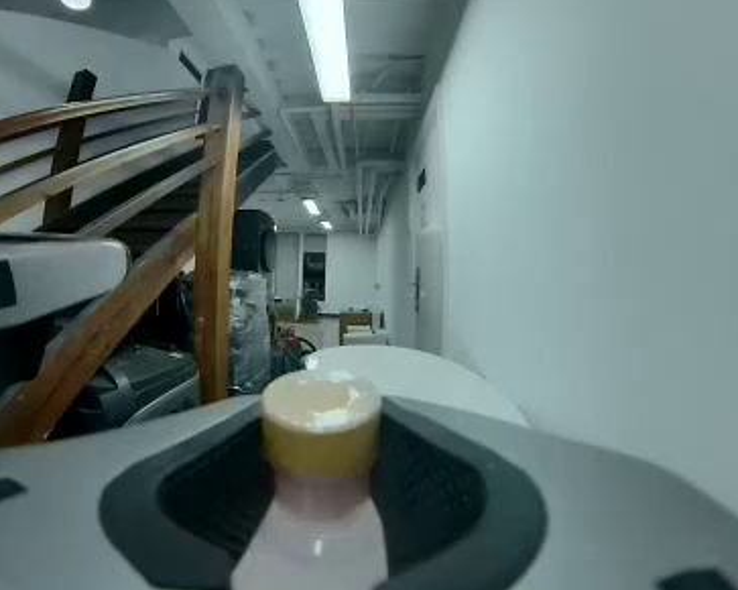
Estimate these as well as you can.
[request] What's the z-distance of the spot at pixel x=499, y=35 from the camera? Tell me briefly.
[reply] Roughly 66 cm.
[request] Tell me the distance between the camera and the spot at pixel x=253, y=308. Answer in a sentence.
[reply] Its depth is about 187 cm.
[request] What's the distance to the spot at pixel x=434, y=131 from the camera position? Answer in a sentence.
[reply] The spot at pixel x=434, y=131 sits about 148 cm away.
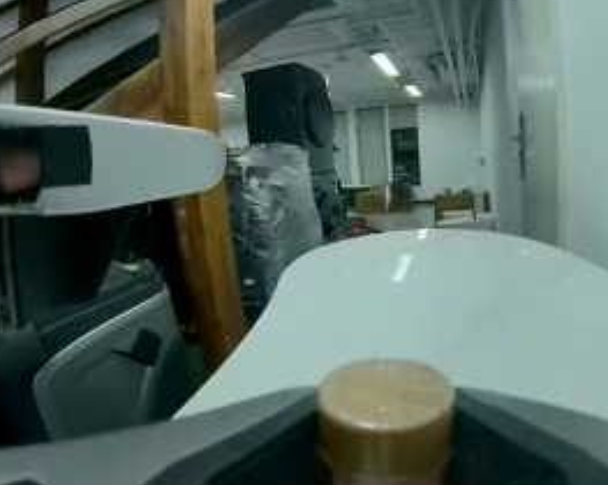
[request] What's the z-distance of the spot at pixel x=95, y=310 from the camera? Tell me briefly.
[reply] Roughly 83 cm.
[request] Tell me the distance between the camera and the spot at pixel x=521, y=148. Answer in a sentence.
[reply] Its depth is about 128 cm.
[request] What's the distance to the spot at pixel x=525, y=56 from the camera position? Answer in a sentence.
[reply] The spot at pixel x=525, y=56 sits about 101 cm away.
